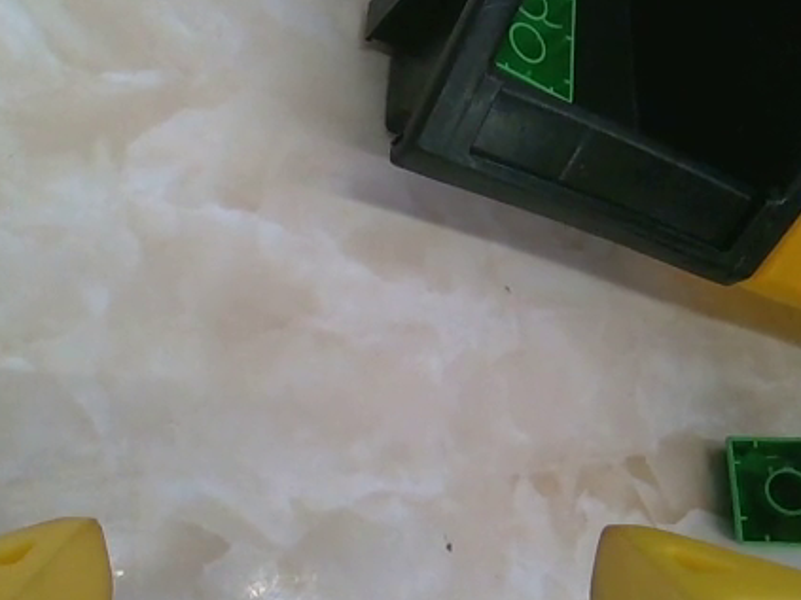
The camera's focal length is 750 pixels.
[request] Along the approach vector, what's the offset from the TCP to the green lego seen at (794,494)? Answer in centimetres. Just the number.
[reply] 10.1
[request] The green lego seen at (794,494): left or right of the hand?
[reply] right
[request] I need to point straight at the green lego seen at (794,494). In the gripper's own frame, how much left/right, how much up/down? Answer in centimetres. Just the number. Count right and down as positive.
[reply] [13.1, 7.9]
